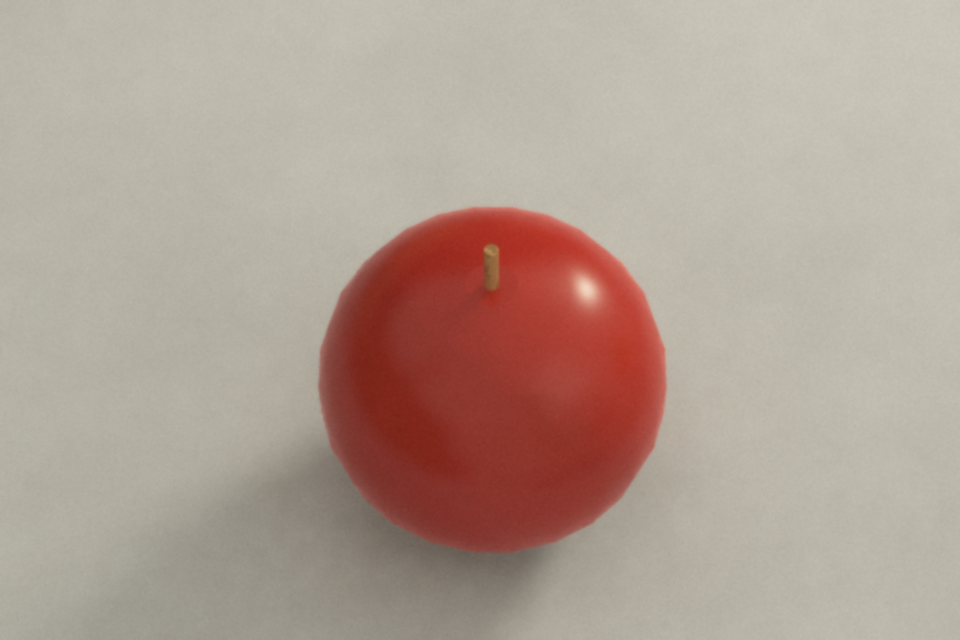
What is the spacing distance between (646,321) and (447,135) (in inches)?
3.99

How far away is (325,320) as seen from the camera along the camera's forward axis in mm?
478

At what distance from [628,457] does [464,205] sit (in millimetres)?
97

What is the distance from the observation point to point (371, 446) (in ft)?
1.353

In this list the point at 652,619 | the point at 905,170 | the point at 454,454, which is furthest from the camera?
the point at 905,170

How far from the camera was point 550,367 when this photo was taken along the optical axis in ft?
1.325

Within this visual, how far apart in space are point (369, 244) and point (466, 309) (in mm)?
87

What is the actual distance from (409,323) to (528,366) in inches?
0.89

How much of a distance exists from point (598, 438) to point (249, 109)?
142 mm

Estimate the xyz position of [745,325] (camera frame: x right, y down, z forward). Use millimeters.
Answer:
(55, 1, 477)

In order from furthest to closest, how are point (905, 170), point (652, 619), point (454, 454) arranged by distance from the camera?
point (905, 170) > point (652, 619) > point (454, 454)

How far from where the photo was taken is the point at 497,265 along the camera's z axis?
1.323 ft

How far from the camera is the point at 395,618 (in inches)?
17.25

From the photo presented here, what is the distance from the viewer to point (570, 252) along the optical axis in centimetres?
41.8

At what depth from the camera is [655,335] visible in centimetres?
42.4

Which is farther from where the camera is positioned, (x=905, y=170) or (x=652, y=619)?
(x=905, y=170)

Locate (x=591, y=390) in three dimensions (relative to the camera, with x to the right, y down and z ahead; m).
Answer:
(0.020, 0.012, 0.407)

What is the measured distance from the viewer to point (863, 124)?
19.98 inches

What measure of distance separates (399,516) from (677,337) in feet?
0.274

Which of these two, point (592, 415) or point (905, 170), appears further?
point (905, 170)

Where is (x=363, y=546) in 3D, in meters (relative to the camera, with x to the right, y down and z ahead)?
(-0.022, 0.044, 0.447)

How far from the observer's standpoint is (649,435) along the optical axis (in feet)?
1.383
